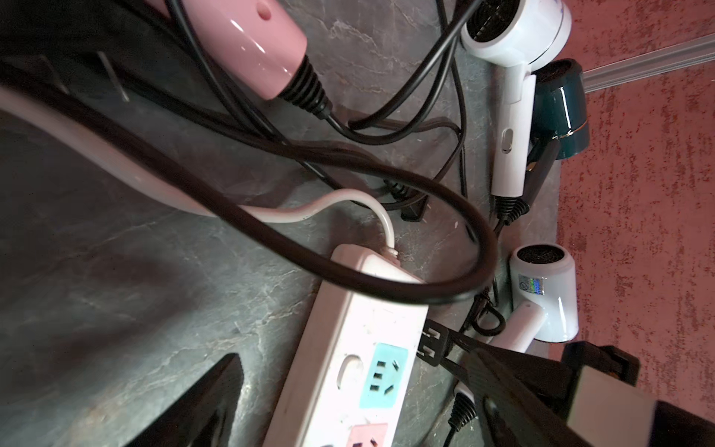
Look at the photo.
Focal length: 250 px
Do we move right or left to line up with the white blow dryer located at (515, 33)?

Right

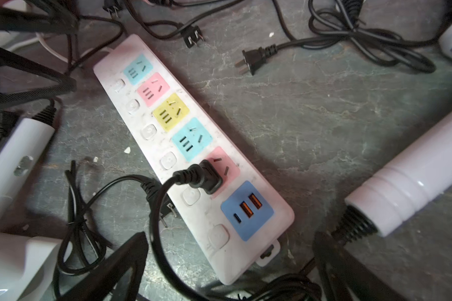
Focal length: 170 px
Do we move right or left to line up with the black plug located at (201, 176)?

Left

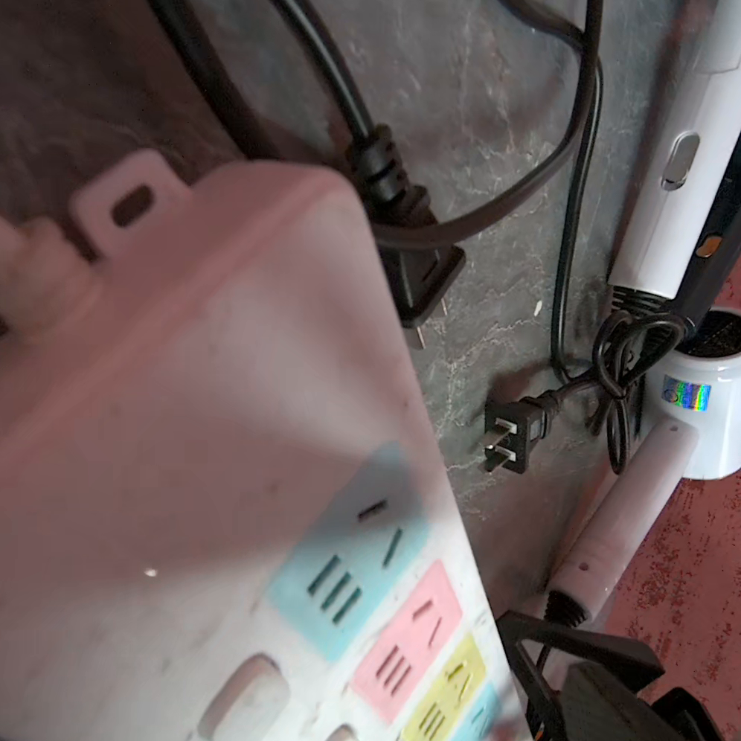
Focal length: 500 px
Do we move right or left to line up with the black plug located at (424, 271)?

Right

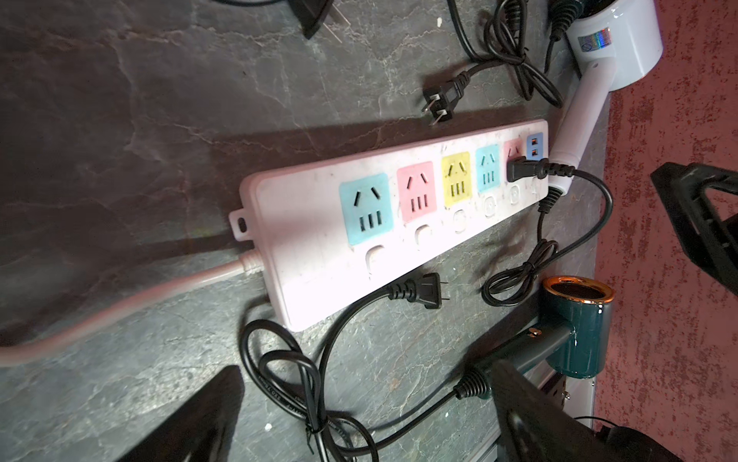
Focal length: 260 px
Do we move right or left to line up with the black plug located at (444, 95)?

Right

